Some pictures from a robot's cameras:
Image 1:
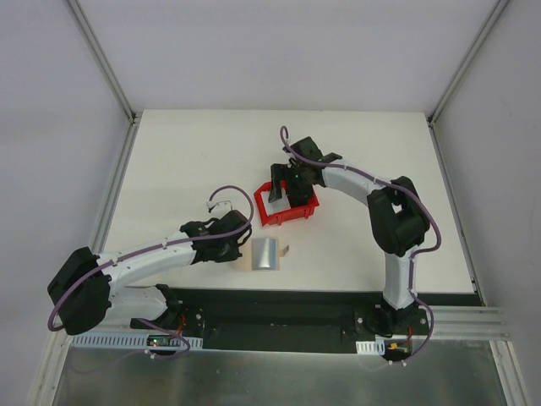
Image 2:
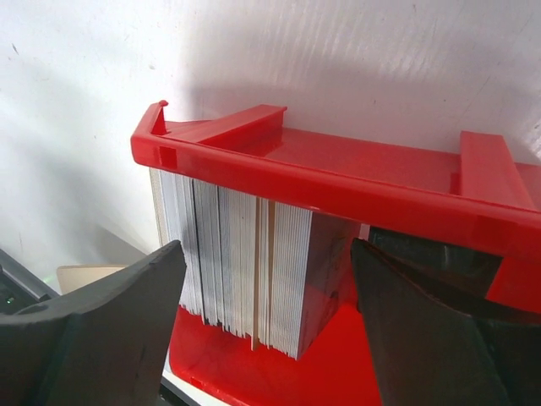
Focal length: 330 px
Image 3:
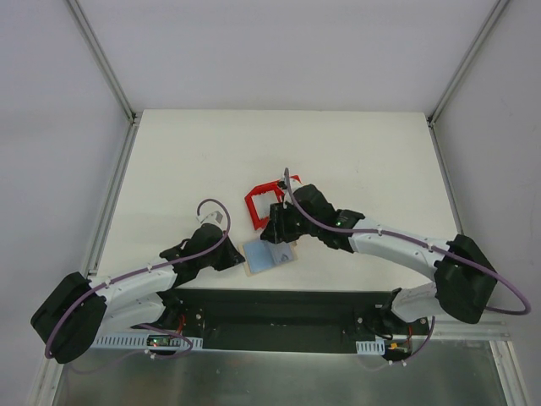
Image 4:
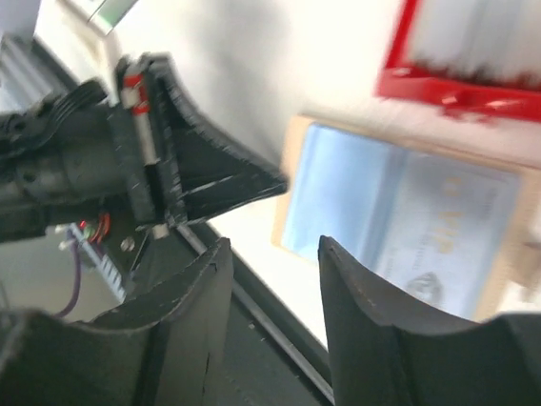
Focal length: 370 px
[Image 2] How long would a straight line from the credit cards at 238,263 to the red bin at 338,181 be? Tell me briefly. Best guess: 6.8 centimetres.
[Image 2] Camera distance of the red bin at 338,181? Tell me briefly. About 7.6 centimetres from the camera.
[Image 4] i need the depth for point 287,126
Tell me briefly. Estimated at 28.3 centimetres.
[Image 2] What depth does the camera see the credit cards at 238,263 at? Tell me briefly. Looks like 13.1 centimetres.
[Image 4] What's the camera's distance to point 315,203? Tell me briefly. About 26.9 centimetres.
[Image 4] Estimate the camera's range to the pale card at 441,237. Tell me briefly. Roughly 22.7 centimetres.
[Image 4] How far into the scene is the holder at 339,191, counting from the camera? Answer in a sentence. The depth is 25.8 centimetres.
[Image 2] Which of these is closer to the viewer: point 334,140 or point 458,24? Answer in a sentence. Point 458,24 is closest.
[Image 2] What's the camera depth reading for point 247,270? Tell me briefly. About 13.0 centimetres.
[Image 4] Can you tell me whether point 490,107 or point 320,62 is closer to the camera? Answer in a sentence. Point 490,107 is closest.
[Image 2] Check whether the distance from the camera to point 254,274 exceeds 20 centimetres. no
